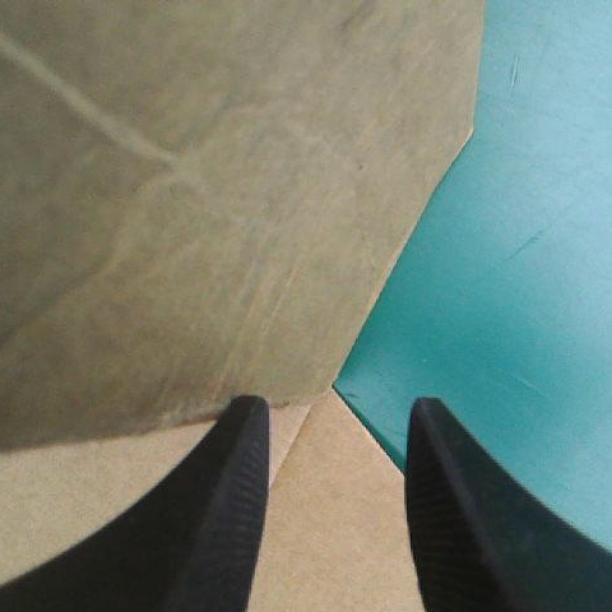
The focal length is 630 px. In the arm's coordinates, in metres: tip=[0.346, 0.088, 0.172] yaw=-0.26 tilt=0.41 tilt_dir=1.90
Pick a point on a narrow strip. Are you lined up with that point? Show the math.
Narrow strip: pixel (344, 491)
Going straight down, the gripper lands at: (399, 365)
Error right in the picture: about -0.018 m
Error up in the picture: about -0.045 m
Picture right, in the arm's axes = (cos(yaw), sin(yaw)) = (cos(-0.26), sin(-0.26)) = (0.966, -0.257)
Picture up, in the arm's axes = (-sin(yaw), cos(yaw)) = (0.257, 0.966)
Move = error right * picture right + error up * picture up = -0.018 * (0.966, -0.257) + (-0.045) * (0.257, 0.966) = (-0.029, -0.039) m
Goal = tip + move = (0.346, 0.088) + (-0.029, -0.039) = (0.317, 0.049) m
Distance to move = sqrt((-0.029)^2 + (-0.039)^2) = 0.049 m
Lined up (within 0.02 m)? 0.049 >= 0.02, so no
